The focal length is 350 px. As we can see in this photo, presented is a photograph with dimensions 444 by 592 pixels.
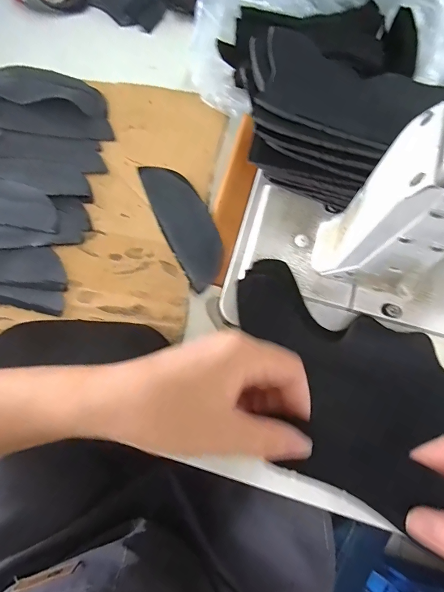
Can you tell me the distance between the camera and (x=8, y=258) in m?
0.32

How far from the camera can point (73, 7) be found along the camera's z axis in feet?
1.56

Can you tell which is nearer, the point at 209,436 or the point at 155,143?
the point at 209,436

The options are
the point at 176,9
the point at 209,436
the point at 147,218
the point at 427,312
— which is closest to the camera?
the point at 209,436

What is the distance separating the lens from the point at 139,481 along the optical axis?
42.8 cm

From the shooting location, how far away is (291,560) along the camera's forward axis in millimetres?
363

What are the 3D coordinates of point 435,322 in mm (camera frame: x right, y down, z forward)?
(185, 23, 303)

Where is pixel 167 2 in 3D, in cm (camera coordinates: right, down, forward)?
(-7.4, -40.0, 47.6)

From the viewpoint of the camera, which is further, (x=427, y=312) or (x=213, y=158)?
(x=213, y=158)

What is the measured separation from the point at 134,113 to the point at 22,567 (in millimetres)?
492

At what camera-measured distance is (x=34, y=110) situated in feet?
1.28

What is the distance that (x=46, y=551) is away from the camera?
36.6 cm

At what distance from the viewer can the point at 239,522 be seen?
1.306 feet

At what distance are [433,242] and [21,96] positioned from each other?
43.3cm

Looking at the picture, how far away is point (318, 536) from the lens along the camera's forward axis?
37.4 cm

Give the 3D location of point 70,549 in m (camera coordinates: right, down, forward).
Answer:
(-0.163, 0.272, 0.376)

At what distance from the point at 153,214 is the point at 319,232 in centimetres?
16.2

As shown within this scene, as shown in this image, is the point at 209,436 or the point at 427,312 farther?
the point at 427,312

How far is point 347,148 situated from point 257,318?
5.45 inches

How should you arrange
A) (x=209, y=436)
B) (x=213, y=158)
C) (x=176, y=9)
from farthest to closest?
(x=176, y=9)
(x=213, y=158)
(x=209, y=436)

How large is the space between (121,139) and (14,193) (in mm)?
124

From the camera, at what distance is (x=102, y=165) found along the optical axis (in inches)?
14.49

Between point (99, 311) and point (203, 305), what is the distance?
93 mm
